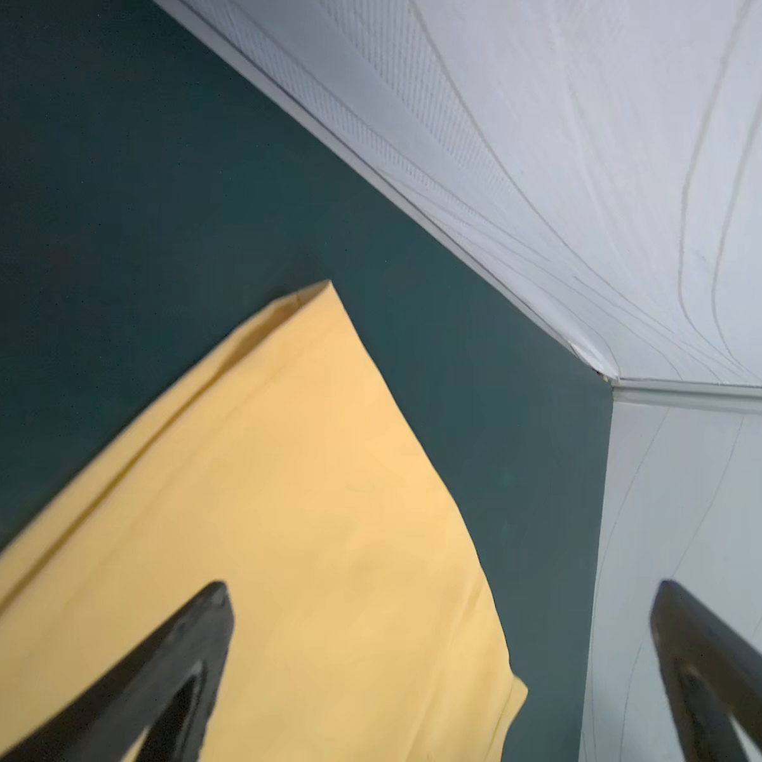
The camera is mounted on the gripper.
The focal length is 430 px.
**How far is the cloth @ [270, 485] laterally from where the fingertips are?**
left 7.2 centimetres

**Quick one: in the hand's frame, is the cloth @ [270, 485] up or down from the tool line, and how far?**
down 4.0 centimetres

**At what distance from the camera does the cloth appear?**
around 18.9 centimetres

